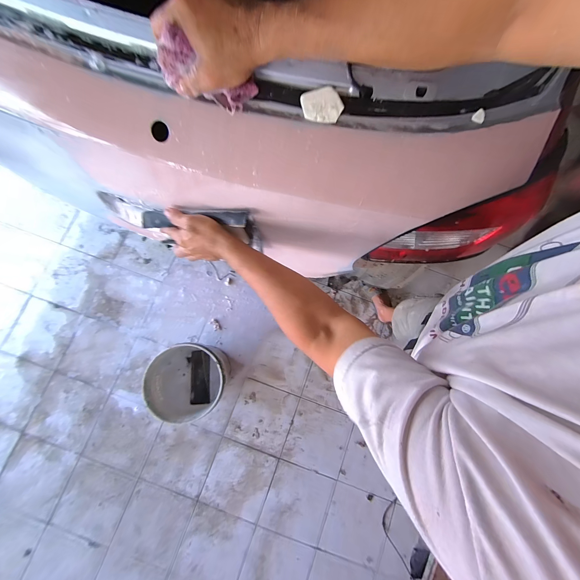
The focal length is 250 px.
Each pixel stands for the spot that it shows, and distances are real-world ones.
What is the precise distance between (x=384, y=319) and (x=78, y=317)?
156.9cm

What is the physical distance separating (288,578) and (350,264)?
4.842 feet

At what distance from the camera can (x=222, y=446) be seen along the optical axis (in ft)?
4.03

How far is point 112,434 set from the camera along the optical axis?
48.51 inches

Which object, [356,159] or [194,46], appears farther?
[356,159]

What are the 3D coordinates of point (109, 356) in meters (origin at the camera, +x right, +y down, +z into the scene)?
(-0.910, 0.335, 1.283)

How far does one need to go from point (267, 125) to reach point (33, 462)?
178.3 cm

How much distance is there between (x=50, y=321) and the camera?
4.269 ft

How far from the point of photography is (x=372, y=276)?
1.04 metres

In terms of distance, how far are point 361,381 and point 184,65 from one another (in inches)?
15.44

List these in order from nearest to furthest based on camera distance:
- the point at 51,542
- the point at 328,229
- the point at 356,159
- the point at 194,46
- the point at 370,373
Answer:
the point at 370,373 < the point at 194,46 < the point at 356,159 < the point at 328,229 < the point at 51,542

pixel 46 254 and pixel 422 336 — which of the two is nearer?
pixel 422 336

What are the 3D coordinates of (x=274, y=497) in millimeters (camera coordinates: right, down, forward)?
(-73, 953, 1172)

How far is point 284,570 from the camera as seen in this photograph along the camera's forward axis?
3.745ft

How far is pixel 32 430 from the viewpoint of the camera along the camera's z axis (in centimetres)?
121.1

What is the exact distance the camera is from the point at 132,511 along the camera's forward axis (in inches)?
46.90

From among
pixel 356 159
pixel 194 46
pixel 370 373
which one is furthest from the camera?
pixel 356 159

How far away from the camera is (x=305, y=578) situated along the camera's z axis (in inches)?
44.88

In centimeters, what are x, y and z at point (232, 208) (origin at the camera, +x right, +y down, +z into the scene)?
(-9.7, -13.9, 43.3)

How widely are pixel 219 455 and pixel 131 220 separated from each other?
1.16 m

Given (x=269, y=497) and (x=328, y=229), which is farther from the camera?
(x=269, y=497)

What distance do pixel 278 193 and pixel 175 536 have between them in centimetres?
155.3

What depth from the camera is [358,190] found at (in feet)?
1.25
